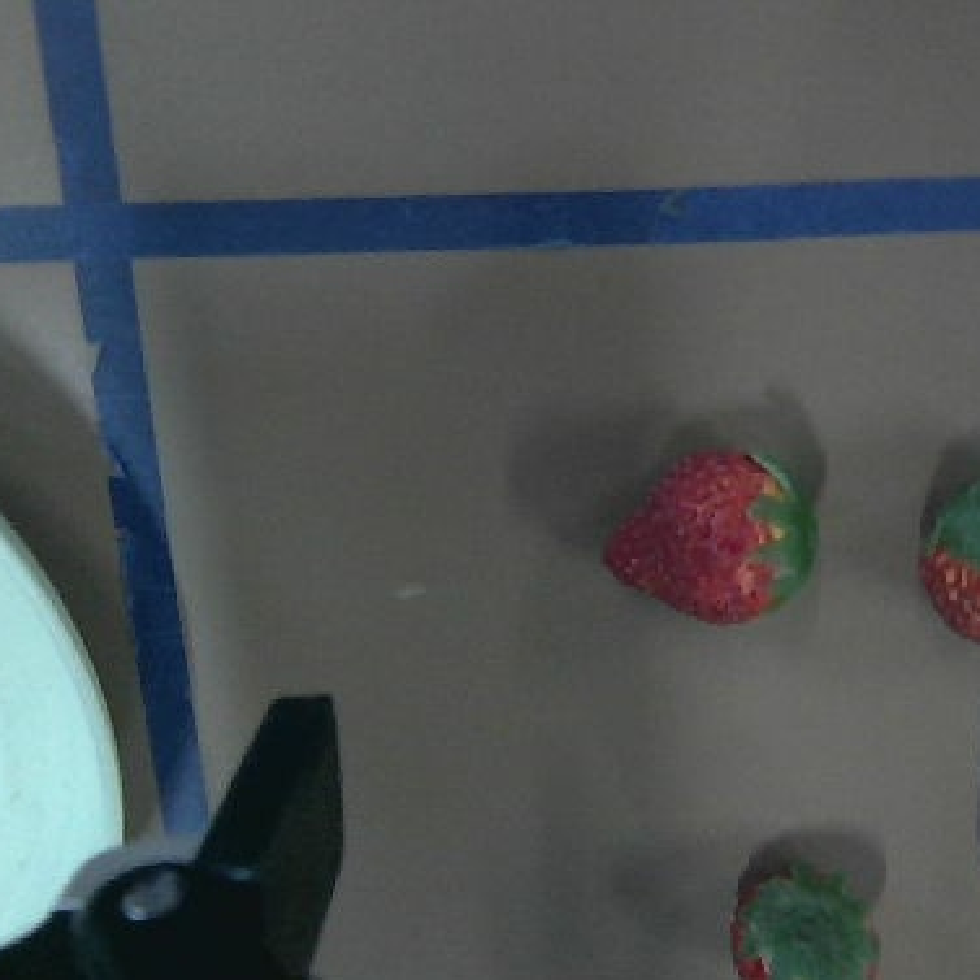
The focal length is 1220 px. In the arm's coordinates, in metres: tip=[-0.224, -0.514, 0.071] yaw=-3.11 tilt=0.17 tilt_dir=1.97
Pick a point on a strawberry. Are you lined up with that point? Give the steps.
Strawberry: at (721, 544)
Spot straight below the gripper: (617, 526)
Error right in the image ≈ 0.017 m
Error up in the image ≈ 0.002 m
Image right, in the arm's axes = (cos(yaw), sin(yaw)) = (cos(-3.11), sin(-3.11)) = (-1.000, -0.032)
Image up, in the arm's axes = (-sin(yaw), cos(yaw)) = (0.032, -1.000)
Move = error right × image right + error up × image up = 0.017 × (-1.000, -0.032) + 0.002 × (0.032, -1.000) = (-0.017, -0.003) m
Goal = tip + move = (-0.224, -0.514) + (-0.017, -0.003) = (-0.241, -0.517) m
Length of the move = √((-0.017)² + (-0.003)²) = 0.017 m
Lined up (within 0.02 m)? 0.017 < 0.02, so yes
